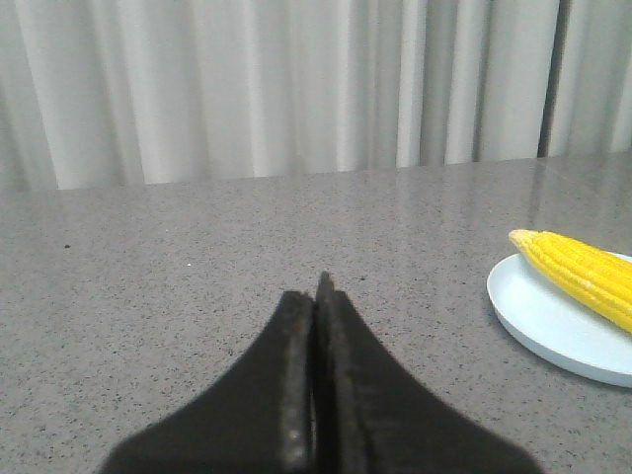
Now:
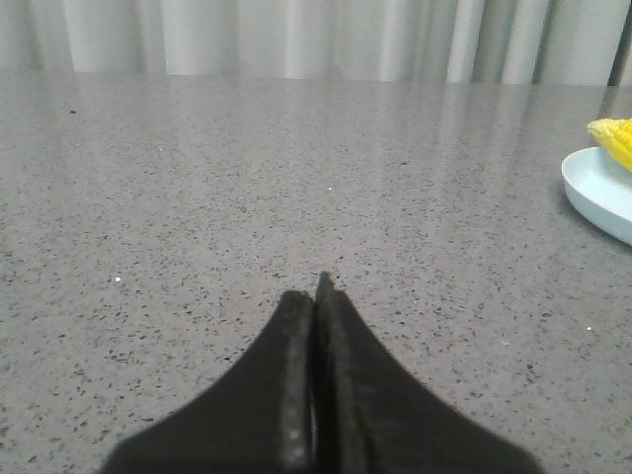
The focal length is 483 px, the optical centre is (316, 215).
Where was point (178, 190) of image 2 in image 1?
[172, 334]
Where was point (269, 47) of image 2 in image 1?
[236, 149]
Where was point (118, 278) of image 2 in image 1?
hidden
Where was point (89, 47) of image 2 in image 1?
[71, 166]
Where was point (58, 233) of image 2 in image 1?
[78, 399]
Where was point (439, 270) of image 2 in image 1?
hidden
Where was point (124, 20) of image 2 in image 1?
[102, 138]
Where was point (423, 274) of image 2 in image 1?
hidden
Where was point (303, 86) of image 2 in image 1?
[270, 184]
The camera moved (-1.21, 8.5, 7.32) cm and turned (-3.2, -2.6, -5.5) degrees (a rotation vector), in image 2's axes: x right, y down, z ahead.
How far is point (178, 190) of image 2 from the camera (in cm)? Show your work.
Same point in image 1: (172, 334)
Lens distortion: small
With the camera's turn undone = (172, 334) rotated by (3.2, 2.6, 5.5) degrees = (188, 292)
Parallax in y = 292 − 190 = 102 px
Pixels from centre = 292 − 215 = 77 px
Depth = (focal length × move down − pixels from centre × move ahead) ÷ parallax = (483 × 8.5 − 77 × 7.32) ÷ 102 = (4105.5 − 563.64) ÷ 102 = 3541.86 ÷ 102 = 34.7 cm
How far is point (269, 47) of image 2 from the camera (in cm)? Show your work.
Same point in image 1: (236, 149)
Lens distortion: small
With the camera's turn undone = (236, 149) rotated by (3.2, 2.6, 5.5) degrees = (266, 115)
Parallax in y = 115 − 47 = 68 px
Pixels from centre = 115 − 215 = -100 px
Depth = (focal length × move down − pixels from centre × move ahead) ÷ parallax = (483 × 8.5 − (-100) × 7.32) ÷ 68 = (4105.5 − (-732)) ÷ 68 = 4837.5 ÷ 68 = 71.1 cm
